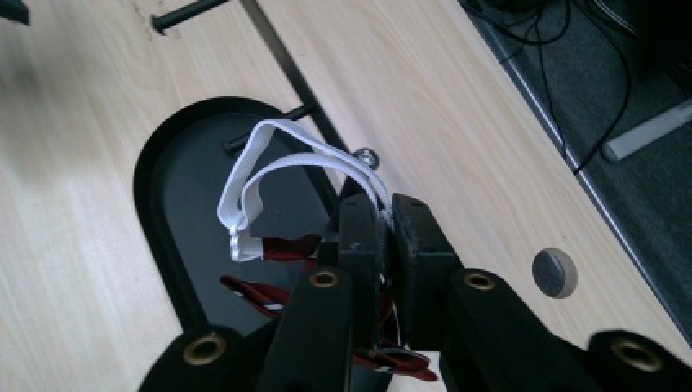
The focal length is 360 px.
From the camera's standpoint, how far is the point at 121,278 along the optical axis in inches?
11.72

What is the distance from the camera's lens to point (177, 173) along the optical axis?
0.325 meters

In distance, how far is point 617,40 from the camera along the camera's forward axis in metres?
1.358

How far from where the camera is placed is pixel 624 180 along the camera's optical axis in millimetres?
1195

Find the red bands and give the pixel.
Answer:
[270, 298]

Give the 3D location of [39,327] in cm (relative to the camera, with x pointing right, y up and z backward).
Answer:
(-24.3, -10.5, -28.1)

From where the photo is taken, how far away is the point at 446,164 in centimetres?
36.7

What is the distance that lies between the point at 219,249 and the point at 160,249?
4.9cm

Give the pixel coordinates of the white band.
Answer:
(253,200)

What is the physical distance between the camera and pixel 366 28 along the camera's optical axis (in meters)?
0.397

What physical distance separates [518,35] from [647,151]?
0.611 m

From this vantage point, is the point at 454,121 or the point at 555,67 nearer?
the point at 454,121

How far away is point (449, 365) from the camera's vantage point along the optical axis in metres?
0.072

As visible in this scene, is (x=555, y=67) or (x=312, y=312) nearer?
(x=312, y=312)

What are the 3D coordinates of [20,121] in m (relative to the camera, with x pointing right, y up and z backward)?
(-0.297, 0.068, -0.322)

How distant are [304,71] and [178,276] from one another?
23.5 centimetres

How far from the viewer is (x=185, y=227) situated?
1.028 feet

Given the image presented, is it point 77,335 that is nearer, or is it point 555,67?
point 77,335

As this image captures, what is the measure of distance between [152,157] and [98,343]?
0.522ft
